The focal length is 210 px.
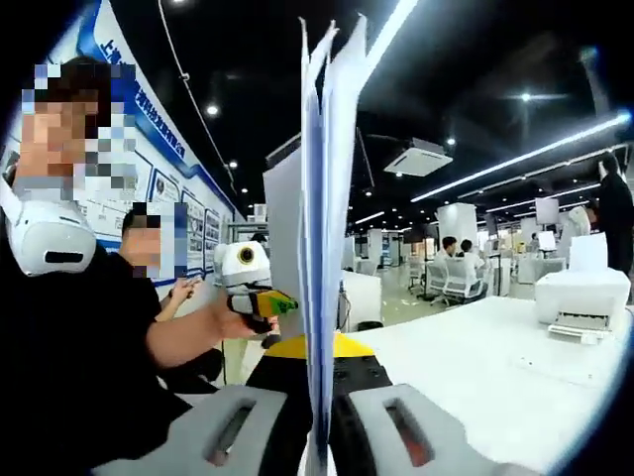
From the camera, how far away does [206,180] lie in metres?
3.291

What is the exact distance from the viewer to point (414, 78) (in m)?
1.668

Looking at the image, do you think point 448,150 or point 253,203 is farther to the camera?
point 253,203

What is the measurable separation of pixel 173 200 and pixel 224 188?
2392mm

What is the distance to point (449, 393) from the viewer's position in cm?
24.8

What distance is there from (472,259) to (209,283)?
436.1 centimetres

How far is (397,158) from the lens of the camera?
9.797 ft

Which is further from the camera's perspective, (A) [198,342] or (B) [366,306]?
(B) [366,306]

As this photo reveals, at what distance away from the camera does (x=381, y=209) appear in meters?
5.128

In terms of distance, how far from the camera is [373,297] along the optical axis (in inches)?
81.24

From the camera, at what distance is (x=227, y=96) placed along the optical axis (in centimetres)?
201.2

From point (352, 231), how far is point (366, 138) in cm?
235.9

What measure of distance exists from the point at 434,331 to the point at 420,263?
13.672 feet

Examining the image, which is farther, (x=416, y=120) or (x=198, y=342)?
(x=416, y=120)

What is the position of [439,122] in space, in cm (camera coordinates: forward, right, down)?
(234.1, 180.1, -176.5)

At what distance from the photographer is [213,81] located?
5.562 feet

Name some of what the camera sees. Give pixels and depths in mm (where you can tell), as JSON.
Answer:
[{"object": "white table", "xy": [475, 367], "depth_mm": 299}, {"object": "white printer", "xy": [582, 297]}]

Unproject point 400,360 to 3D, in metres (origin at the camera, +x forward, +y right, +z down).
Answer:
(0.422, 0.202, 0.291)
